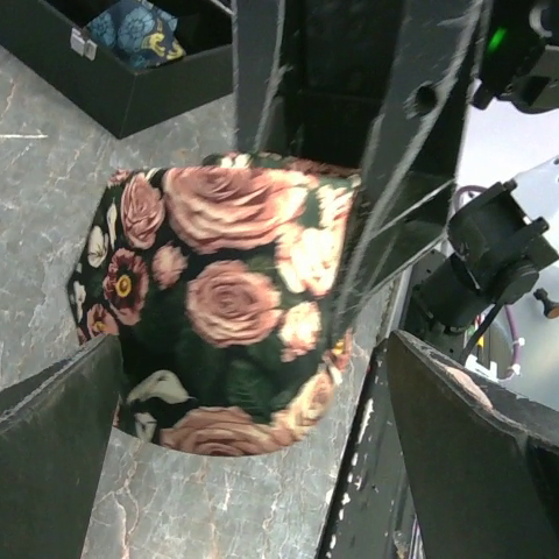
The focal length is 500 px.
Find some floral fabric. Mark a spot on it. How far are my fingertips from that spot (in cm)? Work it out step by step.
Where the fingertips would meet: pixel (251, 344), depth ≈ 14.9 cm
Floral fabric: pixel (204, 280), depth ≈ 12.4 cm
Ahead = object depth - fingertip depth = 12.4 - 14.9 = -2.5 cm
Right of the fingertips ≈ -1.1 cm
Down from the fingertips ≈ -1.9 cm
Total distance = sqrt(ahead^2 + right^2 + down^2) = sqrt((-2.5)^2 + (-1.1)^2 + (-1.9)^2) = 3.3 cm
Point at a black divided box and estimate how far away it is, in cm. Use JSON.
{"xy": [132, 98], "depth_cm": 48.0}
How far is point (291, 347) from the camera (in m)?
0.127
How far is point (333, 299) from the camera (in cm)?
14.3
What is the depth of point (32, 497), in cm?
8.9
